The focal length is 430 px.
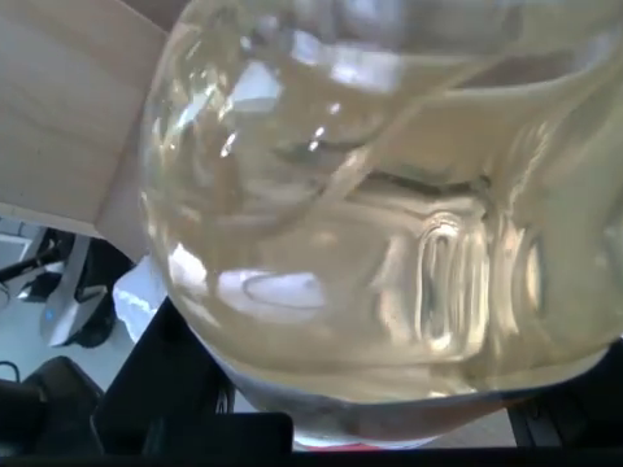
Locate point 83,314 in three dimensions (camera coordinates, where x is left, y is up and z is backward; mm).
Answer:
(887, -316, -1665)

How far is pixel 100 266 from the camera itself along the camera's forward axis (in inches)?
65.93

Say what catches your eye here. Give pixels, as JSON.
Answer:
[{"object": "bottle", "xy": [422, 221]}]

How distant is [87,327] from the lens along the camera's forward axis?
170.8 cm

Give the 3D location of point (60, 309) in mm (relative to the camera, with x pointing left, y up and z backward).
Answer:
(972, -294, -1653)

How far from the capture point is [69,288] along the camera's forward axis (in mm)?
1644

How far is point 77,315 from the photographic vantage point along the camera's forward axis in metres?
1.649

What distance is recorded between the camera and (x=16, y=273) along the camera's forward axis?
164.7 cm

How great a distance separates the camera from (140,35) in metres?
0.626

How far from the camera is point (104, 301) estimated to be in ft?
5.637

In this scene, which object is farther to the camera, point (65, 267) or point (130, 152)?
point (65, 267)

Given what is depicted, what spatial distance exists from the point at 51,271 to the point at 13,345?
748 millimetres

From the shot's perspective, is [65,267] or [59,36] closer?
[59,36]

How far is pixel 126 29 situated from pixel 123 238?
30.0 cm

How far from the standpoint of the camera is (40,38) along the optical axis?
0.544 meters

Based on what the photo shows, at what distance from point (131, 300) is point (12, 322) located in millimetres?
2403

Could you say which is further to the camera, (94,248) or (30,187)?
(94,248)

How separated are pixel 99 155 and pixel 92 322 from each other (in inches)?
50.70
